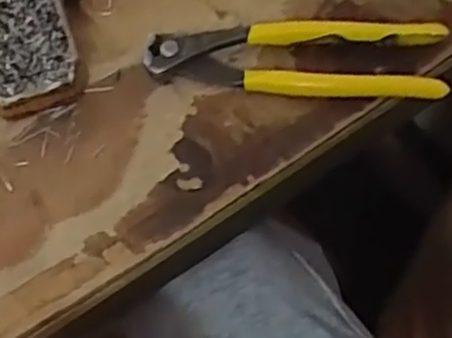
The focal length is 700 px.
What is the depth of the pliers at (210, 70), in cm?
40.1
